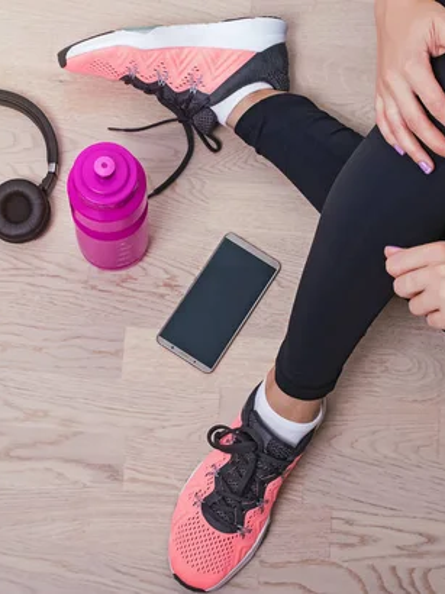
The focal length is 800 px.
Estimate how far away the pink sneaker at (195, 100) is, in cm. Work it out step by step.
Opposite edges: (111, 130), (278, 17)
Real size across the view ≈ 27.3 cm
Apparent size = √((278 − 111)² + (130 − 17)²) = 202 px
Distance from the camera = focal length × real size / apparent size = 800 × 27.3 / 202 = 108.1 cm
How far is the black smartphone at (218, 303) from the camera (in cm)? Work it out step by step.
Opposite edges: (255, 246), (180, 358)
Real size across the view ≈ 18.2 cm
Apparent size = √((255 − 180)² + (358 − 246)²) = 135 px
Distance from the camera = focal length × real size / apparent size = 800 × 18.2 / 135 = 107.9 cm
